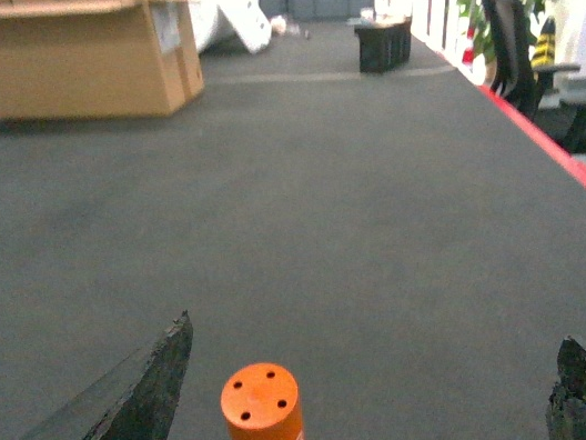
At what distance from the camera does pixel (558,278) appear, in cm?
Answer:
Roughly 45.1 centimeters.
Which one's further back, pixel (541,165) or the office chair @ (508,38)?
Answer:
the office chair @ (508,38)
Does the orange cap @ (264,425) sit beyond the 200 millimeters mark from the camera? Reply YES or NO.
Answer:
YES
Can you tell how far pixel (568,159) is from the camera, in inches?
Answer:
28.4 inches, roughly.
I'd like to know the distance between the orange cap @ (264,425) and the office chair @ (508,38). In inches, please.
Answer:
Estimated: 75.3 inches.
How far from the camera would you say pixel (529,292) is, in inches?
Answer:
Looks like 17.1 inches.
